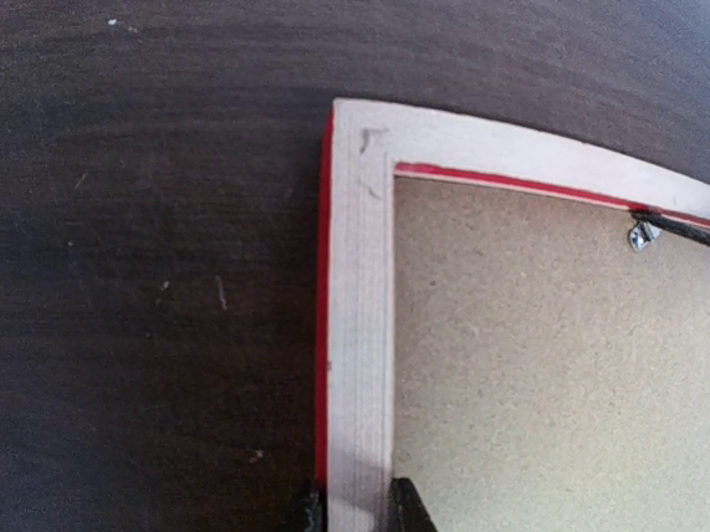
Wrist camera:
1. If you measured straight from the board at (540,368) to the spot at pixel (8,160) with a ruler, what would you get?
The segment joining the board at (540,368) and the spot at pixel (8,160) has a length of 16.9 cm.
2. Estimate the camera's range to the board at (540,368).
Relative to the camera, the board at (540,368) sits at a depth of 10.9 cm.
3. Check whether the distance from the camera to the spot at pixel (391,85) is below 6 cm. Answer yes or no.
No
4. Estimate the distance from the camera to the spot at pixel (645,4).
Relative to the camera, the spot at pixel (645,4) sits at a depth of 17.3 cm.
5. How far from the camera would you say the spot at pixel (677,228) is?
The spot at pixel (677,228) sits 11.5 cm from the camera.
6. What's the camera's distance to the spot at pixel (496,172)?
The range from the camera to the spot at pixel (496,172) is 10.4 cm.
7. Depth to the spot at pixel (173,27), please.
The range from the camera to the spot at pixel (173,27) is 11.0 cm.
